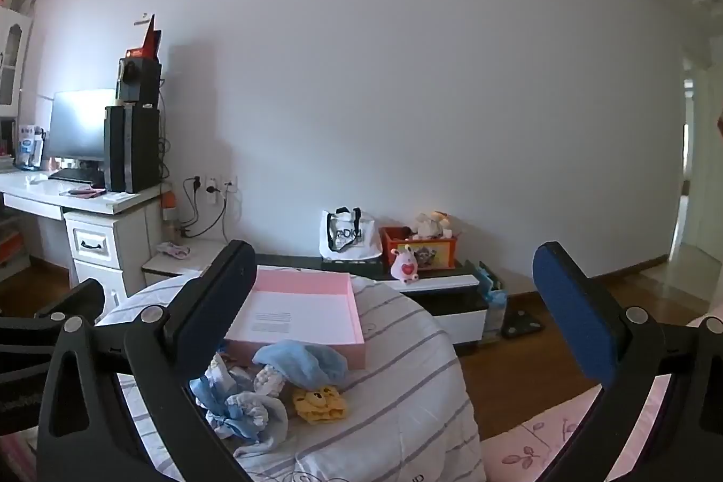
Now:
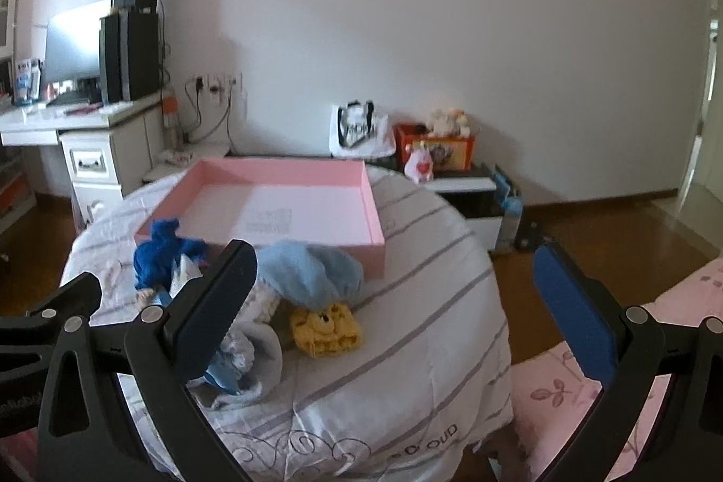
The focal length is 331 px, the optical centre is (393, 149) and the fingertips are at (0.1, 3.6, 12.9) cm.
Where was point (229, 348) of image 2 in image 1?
[251, 412]
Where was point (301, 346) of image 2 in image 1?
[301, 415]
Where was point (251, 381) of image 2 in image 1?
[266, 436]
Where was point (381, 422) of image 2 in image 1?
[362, 468]
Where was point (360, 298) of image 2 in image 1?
[346, 383]
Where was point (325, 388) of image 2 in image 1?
[319, 444]
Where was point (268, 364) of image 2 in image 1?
[278, 425]
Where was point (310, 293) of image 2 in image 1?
[308, 378]
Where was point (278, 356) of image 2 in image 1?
[284, 420]
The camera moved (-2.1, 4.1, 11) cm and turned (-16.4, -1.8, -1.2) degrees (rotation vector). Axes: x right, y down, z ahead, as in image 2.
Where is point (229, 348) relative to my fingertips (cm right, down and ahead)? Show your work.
Match in image 1: (251, 412)
Lens distortion: too large to triangulate
Depth by eye: about 18.1 cm
Right of the camera: about -11.6 cm
Down from the camera: about 14.1 cm
From the fingertips = (right, down, depth) - fingertips = (-11.6, 14.1, 18.1) - (0.1, 3.6, 12.9) = (-11.7, 10.5, 5.2) cm
Between the fingers? no
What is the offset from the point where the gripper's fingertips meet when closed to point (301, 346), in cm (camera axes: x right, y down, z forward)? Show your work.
Match in image 1: (301, 415)
Lens distortion: too large to triangulate
Depth by eye: about 23.0 cm
Right of the camera: about -7.6 cm
Down from the camera: about 16.3 cm
From the fingertips = (right, down, depth) - fingertips = (-7.6, 16.3, 23.0) - (0.1, 3.6, 12.9) = (-7.7, 12.7, 10.1) cm
Between the fingers? no
